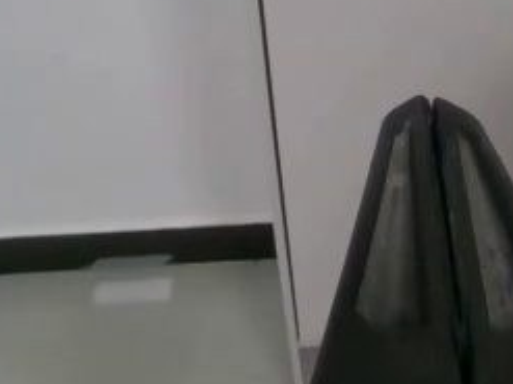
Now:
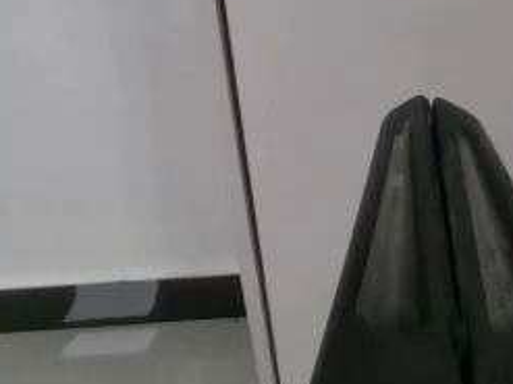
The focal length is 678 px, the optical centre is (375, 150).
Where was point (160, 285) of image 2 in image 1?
[199, 231]
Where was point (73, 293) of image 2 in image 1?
[126, 239]
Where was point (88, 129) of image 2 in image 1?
[144, 109]
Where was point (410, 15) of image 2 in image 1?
[365, 31]
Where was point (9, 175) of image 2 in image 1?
[83, 144]
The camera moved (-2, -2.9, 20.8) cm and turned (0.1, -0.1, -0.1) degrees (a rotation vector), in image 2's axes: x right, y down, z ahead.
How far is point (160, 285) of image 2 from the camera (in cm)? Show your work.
In image 1: (199, 231)
Lens distortion: small
Corrected for the turn = (199, 231) rotated by (-0.1, 0.1, 0.1) degrees = (200, 232)
Disparity in y = 232 - 285 = -53 px
Pixels from centre = 232 - 150 = 82 px
Depth = (focal length · move down - pixels from centre · move ahead) / disparity = (678 · (-2.9) - 82 · 20.8) / (-53) = (-1966.2 - 1705.6) / (-53) = -3671.8 / (-53) = 69.3 cm
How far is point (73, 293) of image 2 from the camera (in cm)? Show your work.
In image 1: (126, 239)
Lens distortion: small
Corrected for the turn = (126, 239) rotated by (-0.1, 0.1, 0.1) degrees = (127, 240)
Disparity in x = 127 - 73 = 54 px
Pixels from centre = 127 - 375 = -248 px
Depth = (focal length · move right - pixels from centre · move ahead) / disparity = (678 · (-2) - (-248) · 20.8) / 54 = (-1356 - (-5158.4)) / 54 = 3802.4 / 54 = 70.4 cm
